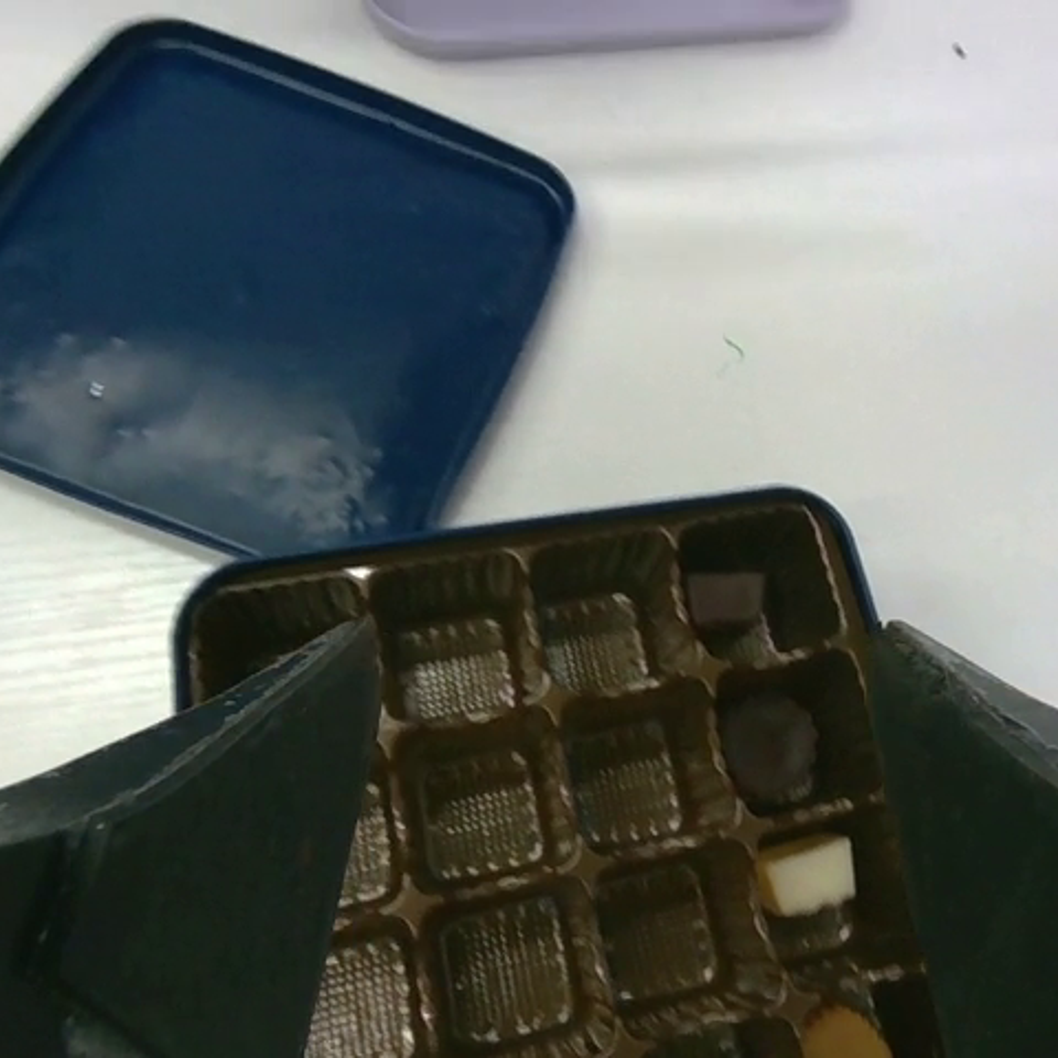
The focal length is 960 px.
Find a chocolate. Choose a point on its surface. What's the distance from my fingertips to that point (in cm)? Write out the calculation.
Where the fingertips would meet: at (619, 639), depth: about 15.0 cm
Chocolate: at (721, 594), depth: about 28.9 cm
Ahead = object depth - fingertip depth = 28.9 - 15.0 = 13.9 cm
Right of the fingertips: about 2.9 cm
Down from the fingertips: about 0.2 cm
Total distance = sqrt(ahead^2 + right^2 + down^2) = sqrt(13.9^2 + 2.9^2 + 0.2^2) = 14.2 cm
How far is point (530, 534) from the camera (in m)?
0.262
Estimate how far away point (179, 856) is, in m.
0.082
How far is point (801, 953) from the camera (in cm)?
25.8
